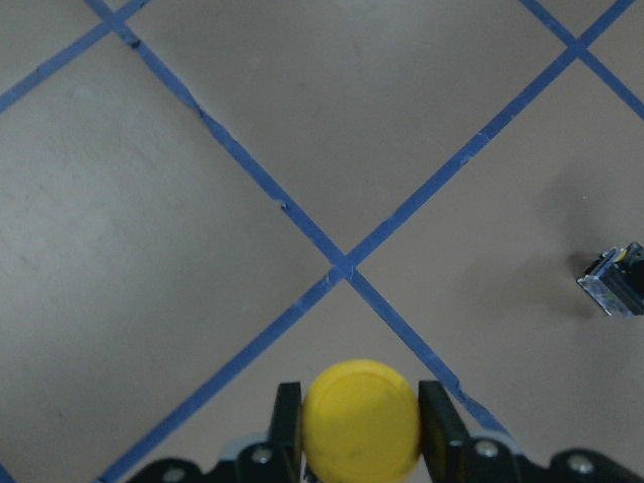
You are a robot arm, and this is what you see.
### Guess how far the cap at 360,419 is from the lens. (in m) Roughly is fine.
0.15

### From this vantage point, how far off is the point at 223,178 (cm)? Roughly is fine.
32

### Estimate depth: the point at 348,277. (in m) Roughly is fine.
0.31

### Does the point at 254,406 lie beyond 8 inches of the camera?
yes

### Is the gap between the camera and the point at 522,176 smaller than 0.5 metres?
yes

